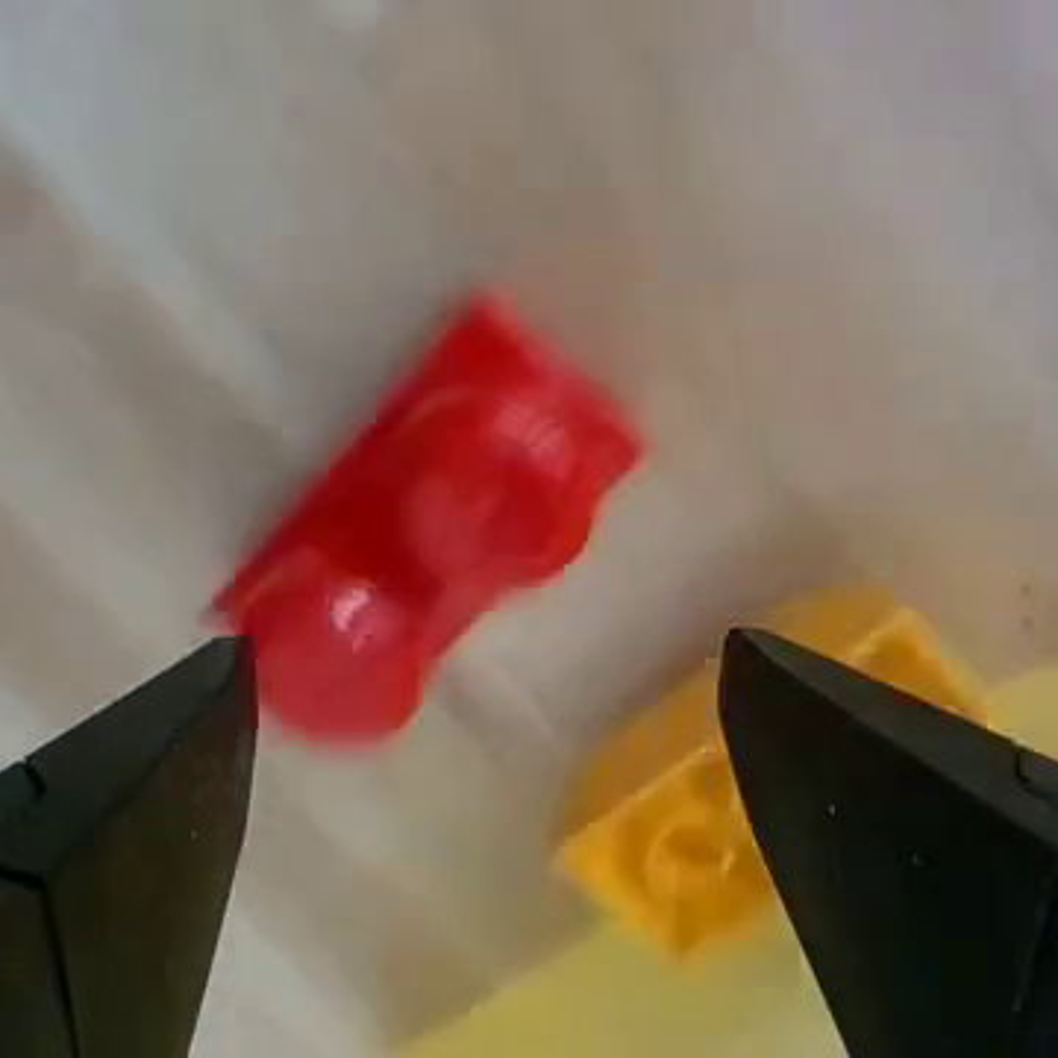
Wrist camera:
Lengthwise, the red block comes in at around 0.069 meters.
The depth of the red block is 0.131 meters.
